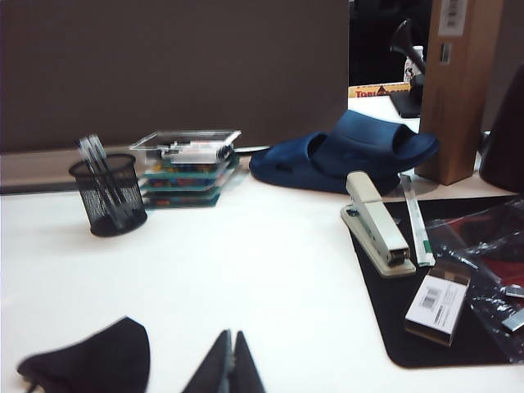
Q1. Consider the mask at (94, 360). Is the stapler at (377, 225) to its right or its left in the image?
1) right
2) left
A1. 1) right

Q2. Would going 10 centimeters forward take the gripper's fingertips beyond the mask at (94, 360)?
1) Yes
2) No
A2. 2) No

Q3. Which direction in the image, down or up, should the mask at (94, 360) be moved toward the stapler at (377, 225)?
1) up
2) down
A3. 1) up

